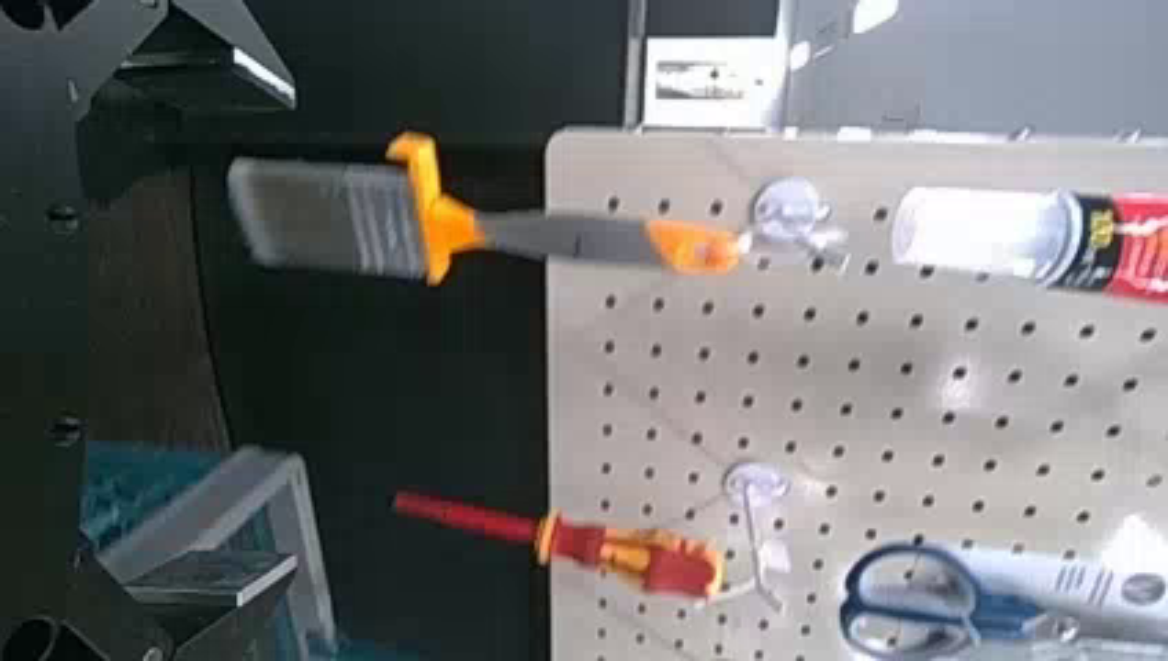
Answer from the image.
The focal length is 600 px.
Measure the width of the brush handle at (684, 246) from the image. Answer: From the image, the width of the brush handle at (684, 246) is estimated at 19mm.
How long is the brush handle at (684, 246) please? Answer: Along its longest axis, the brush handle at (684, 246) measures 117mm.
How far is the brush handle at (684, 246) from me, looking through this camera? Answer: The range from the camera to the brush handle at (684, 246) is 259mm.
